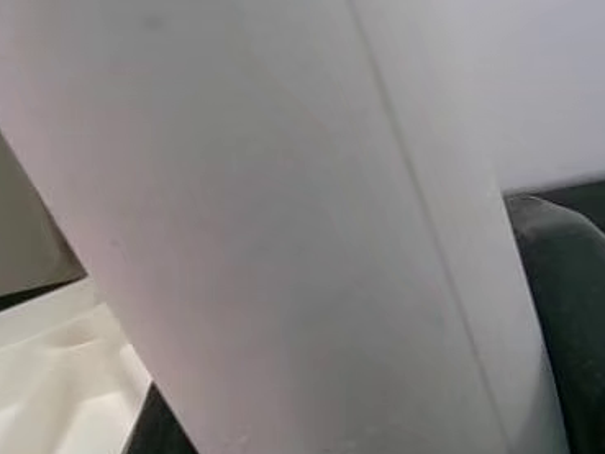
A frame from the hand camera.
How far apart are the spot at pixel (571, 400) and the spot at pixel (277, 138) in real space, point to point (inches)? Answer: about 1.4in
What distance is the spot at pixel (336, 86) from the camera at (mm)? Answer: about 64mm
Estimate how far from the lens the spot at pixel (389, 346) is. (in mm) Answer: about 55mm
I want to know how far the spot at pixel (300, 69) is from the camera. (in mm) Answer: about 63mm
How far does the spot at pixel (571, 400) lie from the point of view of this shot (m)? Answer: about 0.057m
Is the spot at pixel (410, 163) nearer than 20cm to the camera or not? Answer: yes
